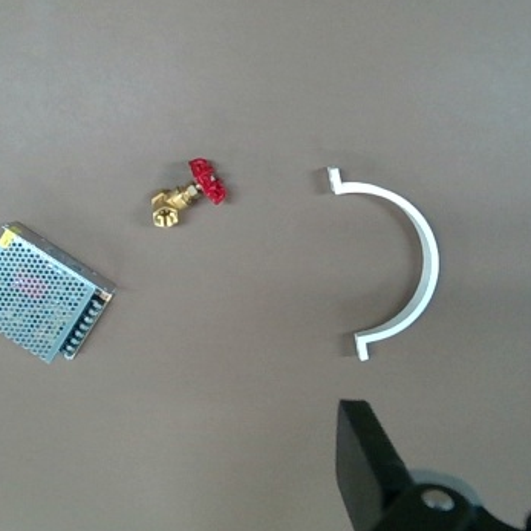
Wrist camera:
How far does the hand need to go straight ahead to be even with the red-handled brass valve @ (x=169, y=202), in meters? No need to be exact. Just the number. 0.43
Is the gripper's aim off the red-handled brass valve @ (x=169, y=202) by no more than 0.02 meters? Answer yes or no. No
